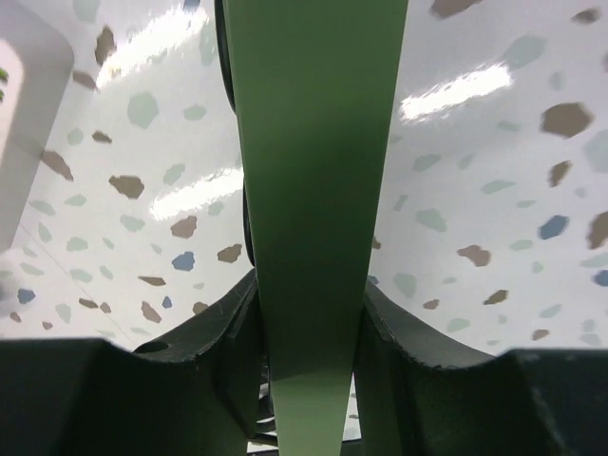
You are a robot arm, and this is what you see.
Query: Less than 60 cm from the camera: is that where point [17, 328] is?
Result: yes
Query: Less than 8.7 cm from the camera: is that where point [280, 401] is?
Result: no
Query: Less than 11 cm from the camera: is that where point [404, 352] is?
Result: yes
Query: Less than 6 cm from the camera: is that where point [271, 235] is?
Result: no
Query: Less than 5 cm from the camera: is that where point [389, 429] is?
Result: no
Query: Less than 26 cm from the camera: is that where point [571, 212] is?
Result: yes
